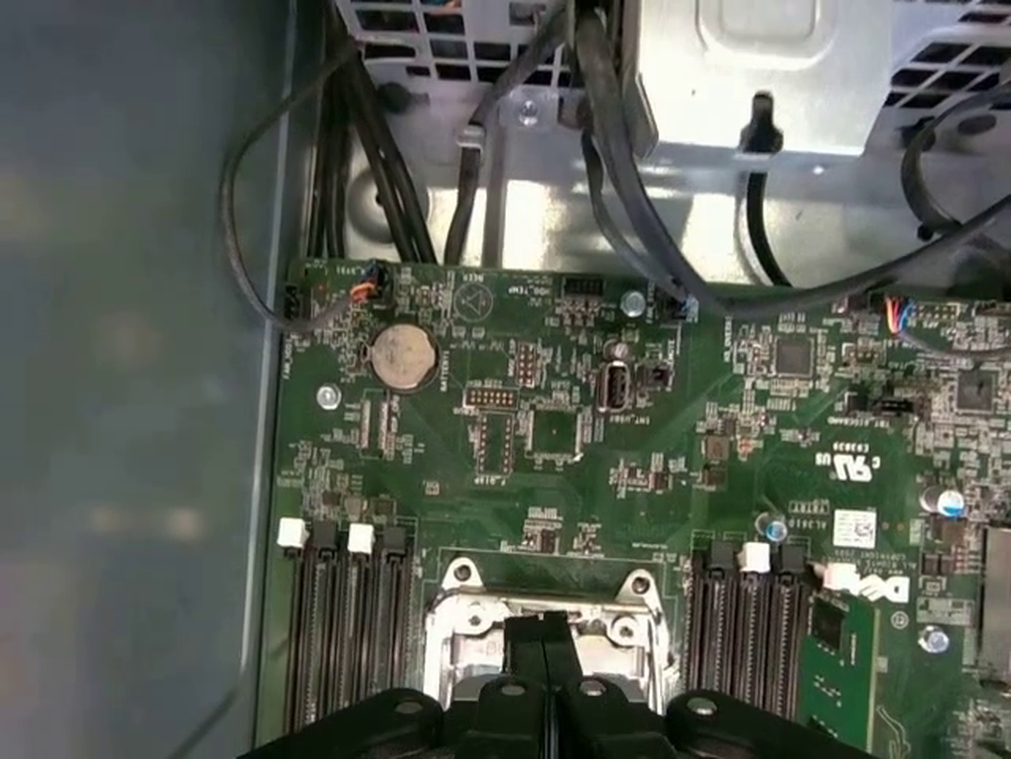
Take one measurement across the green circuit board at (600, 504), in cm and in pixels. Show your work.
Actual size ≈ 22.5 cm
Endpoints: (275, 476), (985, 538)
Size in the image = sqrt((985 - 275)^2 + (538 - 476)^2) = 713 px
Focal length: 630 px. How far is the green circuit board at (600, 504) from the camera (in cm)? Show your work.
Distance = focal length * actual size / size in the image = 630 * 22.5 / 713 = 19.9 cm
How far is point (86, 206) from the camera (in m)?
0.11
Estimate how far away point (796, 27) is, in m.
0.12
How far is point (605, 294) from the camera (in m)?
0.20
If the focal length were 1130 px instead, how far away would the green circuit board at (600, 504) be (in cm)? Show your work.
Distance = focal length * actual size / size in the image = 1130 * 22.5 / 713 = 35.7 cm
